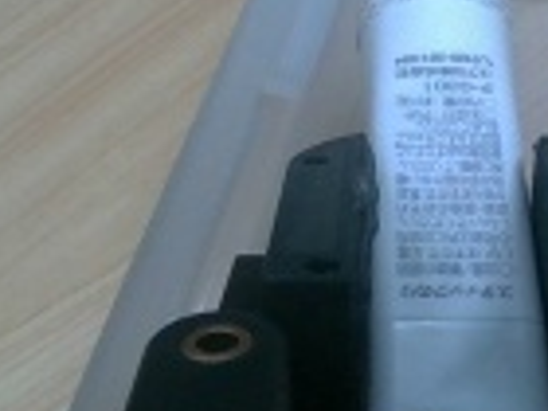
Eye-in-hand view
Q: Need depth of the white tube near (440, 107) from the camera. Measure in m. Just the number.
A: 0.106
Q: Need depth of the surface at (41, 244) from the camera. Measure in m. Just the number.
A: 0.198
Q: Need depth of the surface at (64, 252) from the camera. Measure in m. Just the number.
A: 0.195
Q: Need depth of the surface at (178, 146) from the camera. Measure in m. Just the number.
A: 0.201
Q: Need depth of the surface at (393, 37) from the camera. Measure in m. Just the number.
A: 0.115
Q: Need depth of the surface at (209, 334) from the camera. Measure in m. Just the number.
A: 0.077
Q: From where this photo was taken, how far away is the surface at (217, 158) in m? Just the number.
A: 0.088
